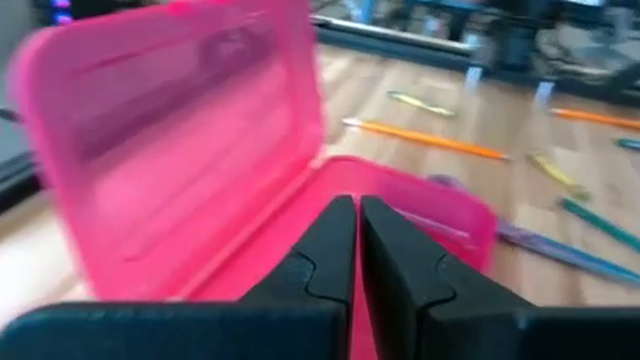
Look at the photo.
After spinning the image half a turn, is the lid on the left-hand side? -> No
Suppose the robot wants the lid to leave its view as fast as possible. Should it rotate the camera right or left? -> Right
